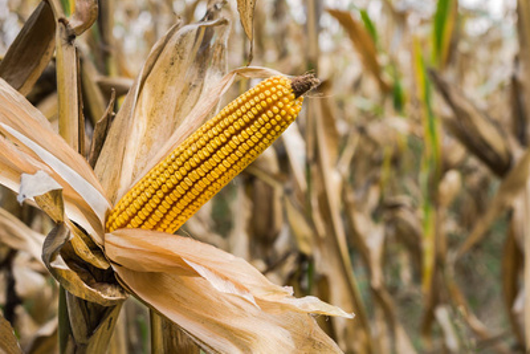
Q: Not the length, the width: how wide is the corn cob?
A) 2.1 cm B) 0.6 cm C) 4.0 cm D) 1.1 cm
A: C)
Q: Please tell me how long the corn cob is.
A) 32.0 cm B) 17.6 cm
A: B)
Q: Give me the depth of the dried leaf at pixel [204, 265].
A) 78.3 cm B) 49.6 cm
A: B)
